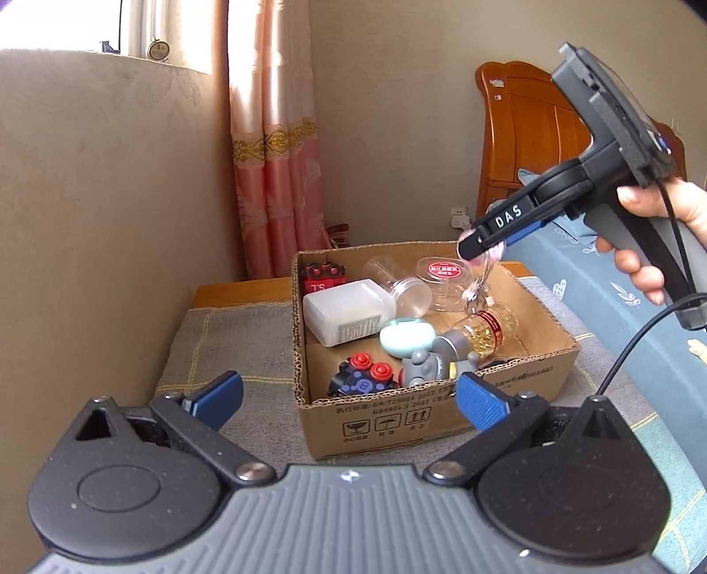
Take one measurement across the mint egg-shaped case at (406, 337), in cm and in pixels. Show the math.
Physical size ≈ 5.8 cm
Edge pixels: (381, 345), (434, 329)
Apparent size = √((434 - 381)² + (345 - 329)²) = 55 px
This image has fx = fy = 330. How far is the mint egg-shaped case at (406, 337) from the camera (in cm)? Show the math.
Depth = focal length × physical size / apparent size = 330 × 5.8 / 55 = 34.8 cm
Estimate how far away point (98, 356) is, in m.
0.23
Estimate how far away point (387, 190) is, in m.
1.38
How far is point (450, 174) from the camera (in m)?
1.36
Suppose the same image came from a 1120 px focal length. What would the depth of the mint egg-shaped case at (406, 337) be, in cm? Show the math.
Depth = focal length × physical size / apparent size = 1120 × 5.8 / 55 = 118.1 cm
